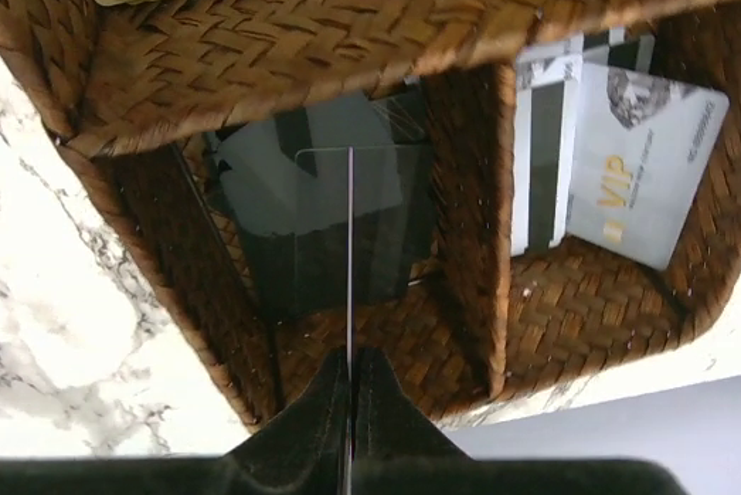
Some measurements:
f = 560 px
distance camera to the silver VIP card near column 649, row 129 ... 20.8 centimetres.
true width of the silver VIP card near column 649, row 129 ... 4.9 centimetres.
